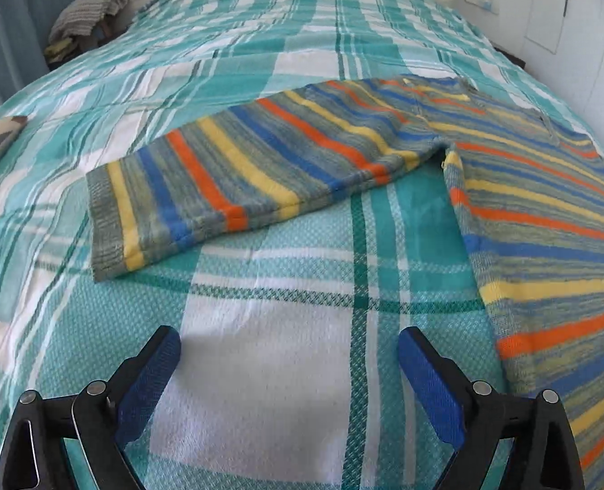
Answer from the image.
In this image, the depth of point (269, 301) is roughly 11 centimeters.
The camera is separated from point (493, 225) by 14 centimeters.
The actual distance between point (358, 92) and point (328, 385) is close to 24 centimeters.
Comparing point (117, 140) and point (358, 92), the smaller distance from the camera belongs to point (117, 140).
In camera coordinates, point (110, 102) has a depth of 24 centimeters.
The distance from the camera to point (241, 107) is 20 centimeters.
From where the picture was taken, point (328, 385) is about 9 centimeters away.
